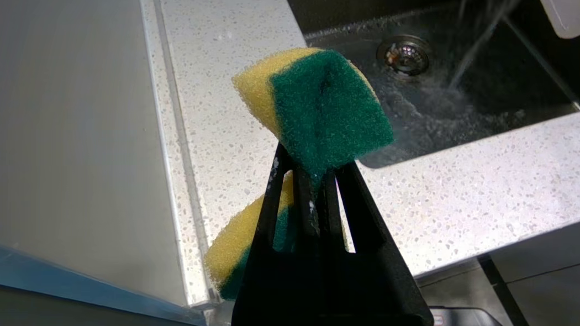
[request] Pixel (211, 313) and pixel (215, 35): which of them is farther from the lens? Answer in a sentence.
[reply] Depth comparison of pixel (211, 313) and pixel (215, 35): the farther is pixel (215, 35).
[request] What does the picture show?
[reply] A black gripper holds a yellow and green sponge above a speckled white countertop, next to a dark sink with running water.
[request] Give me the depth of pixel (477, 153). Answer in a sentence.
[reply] The camera sees pixel (477, 153) at a depth of 13.9 inches.
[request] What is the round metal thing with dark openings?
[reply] It is a sink drain.
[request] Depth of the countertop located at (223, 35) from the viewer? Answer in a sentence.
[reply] The scene depth at the countertop located at (223, 35) is 16.6 inches.
